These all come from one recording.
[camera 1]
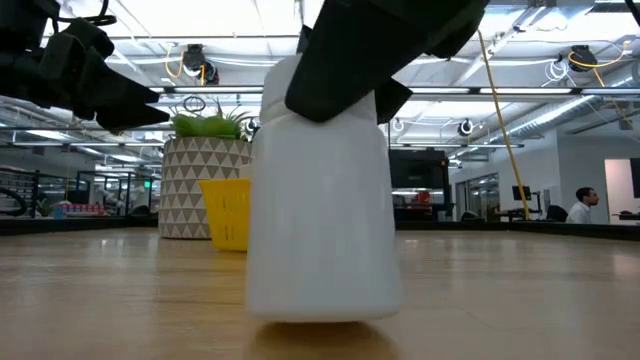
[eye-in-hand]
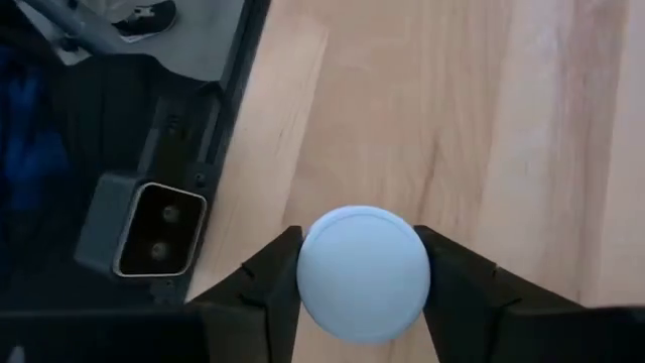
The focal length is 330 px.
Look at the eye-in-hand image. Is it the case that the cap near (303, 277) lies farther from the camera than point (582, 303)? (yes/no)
no
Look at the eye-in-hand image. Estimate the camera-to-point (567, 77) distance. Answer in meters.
0.137 meters
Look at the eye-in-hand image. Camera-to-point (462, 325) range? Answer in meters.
0.072 meters
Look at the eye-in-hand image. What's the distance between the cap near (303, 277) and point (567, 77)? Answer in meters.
0.139 meters
